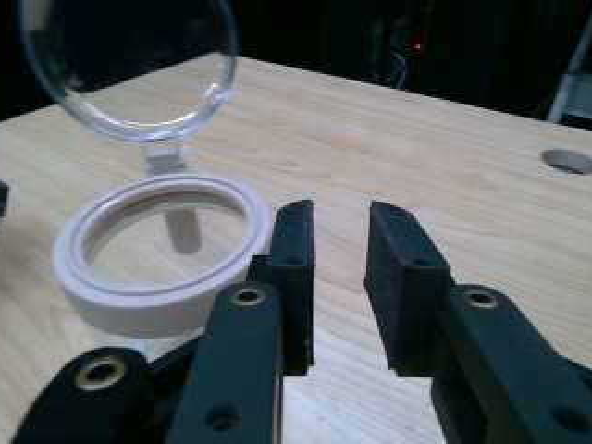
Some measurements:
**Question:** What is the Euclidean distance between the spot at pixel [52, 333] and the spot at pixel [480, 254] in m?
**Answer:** 0.269

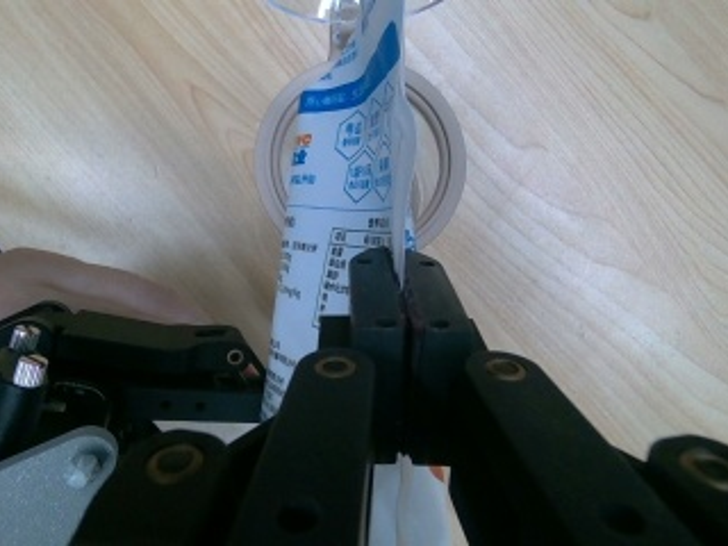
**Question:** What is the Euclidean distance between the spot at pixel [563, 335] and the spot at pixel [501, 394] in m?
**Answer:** 0.236

